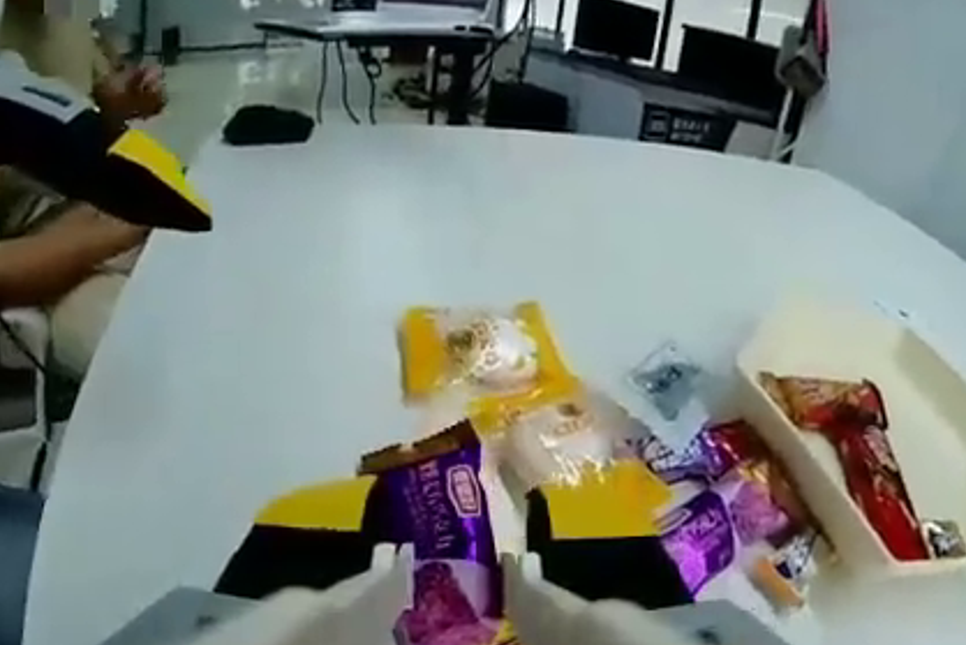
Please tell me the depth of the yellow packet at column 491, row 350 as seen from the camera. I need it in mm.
203 mm

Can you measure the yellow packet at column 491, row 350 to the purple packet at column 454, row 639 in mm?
125 mm

